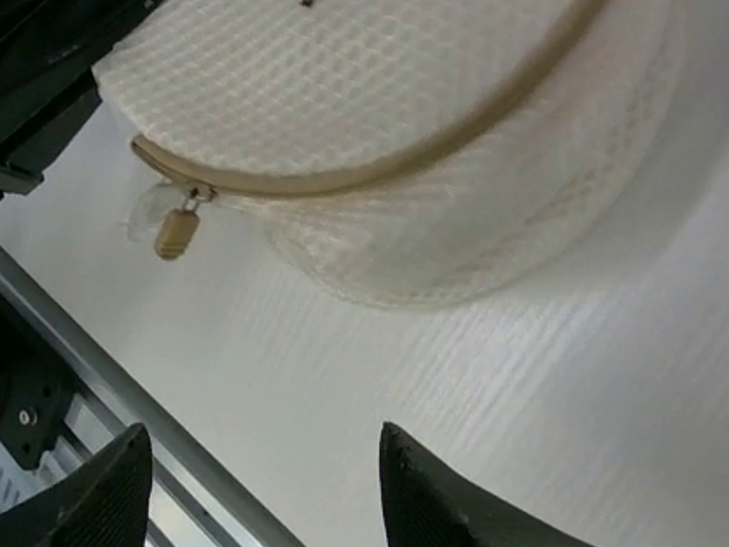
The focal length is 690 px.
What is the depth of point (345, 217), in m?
0.18
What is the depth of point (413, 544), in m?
0.12
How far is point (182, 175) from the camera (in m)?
0.19
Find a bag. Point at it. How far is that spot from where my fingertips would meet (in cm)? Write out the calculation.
Where the fingertips would meet: pixel (262, 441), depth ≈ 14.9 cm
Bag: pixel (427, 100), depth ≈ 16.1 cm
Ahead = object depth − fingertip depth = 16.1 − 14.9 = 1.2 cm
Right of the fingertips ≈ 3.9 cm
Down from the fingertips ≈ -7.9 cm
Distance = √(ahead² + right² + down²) = √(1.2² + 3.9² + (-7.9)²) = 8.9 cm
